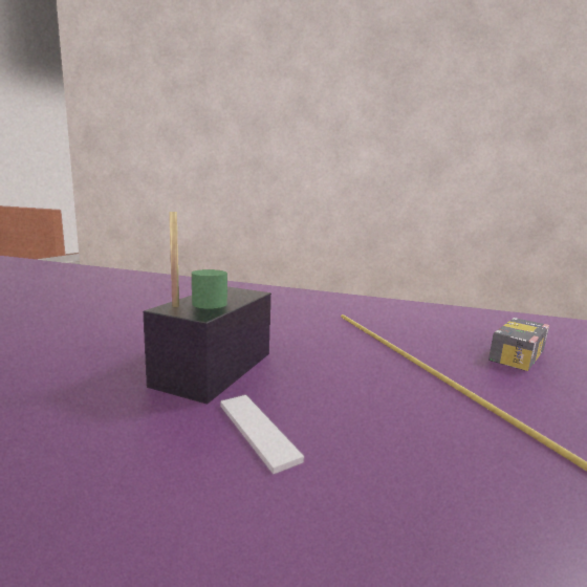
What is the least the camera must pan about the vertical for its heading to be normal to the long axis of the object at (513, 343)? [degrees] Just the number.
47
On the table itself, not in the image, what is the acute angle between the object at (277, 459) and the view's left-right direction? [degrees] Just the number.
58
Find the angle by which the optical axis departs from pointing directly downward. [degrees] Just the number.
76
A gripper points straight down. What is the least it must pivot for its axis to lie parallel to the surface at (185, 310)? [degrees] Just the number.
89
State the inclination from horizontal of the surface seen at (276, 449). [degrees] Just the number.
0
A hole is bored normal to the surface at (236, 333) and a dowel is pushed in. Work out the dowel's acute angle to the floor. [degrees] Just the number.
0
